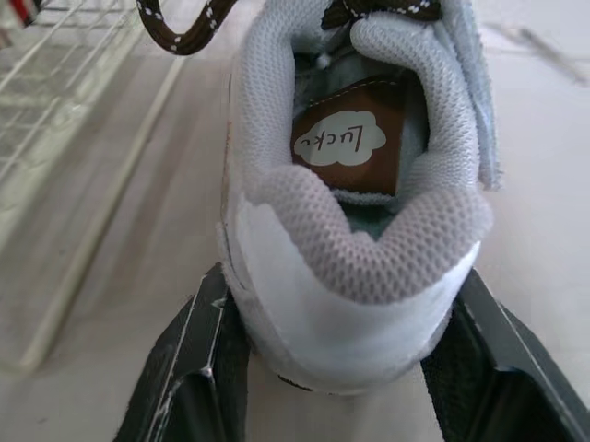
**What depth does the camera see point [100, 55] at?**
The depth is 170 mm.

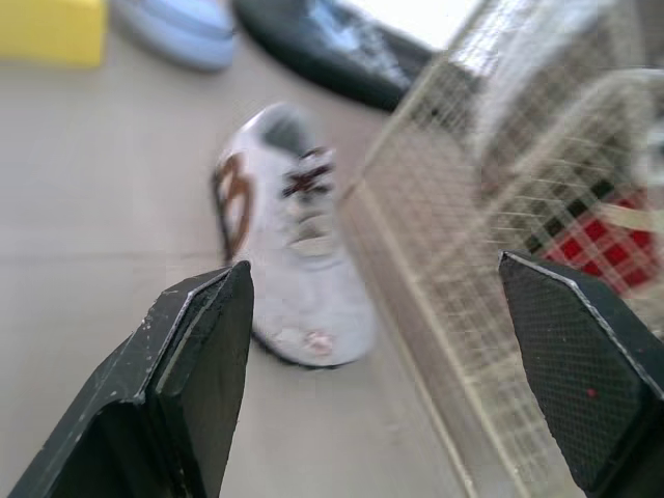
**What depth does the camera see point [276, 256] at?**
The depth is 248 mm.

